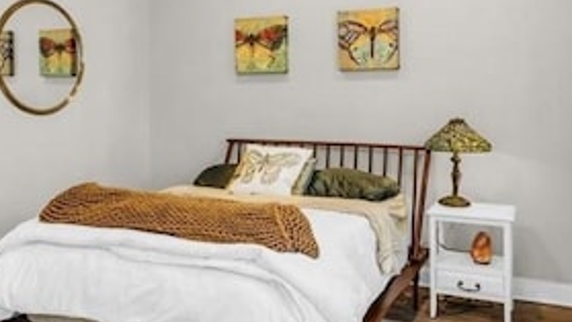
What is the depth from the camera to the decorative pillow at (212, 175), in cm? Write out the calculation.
Edges: (192, 184), (237, 164)
Actual size across the line of sight ≈ 38.2 cm
Size in the image = √((237 - 192)² + (184 - 164)²) = 49 px
Focal length ≈ 560 px
Distance from the camera = focal length × actual size / size in the image = 560 × 38.2 / 49 = 436.6 cm
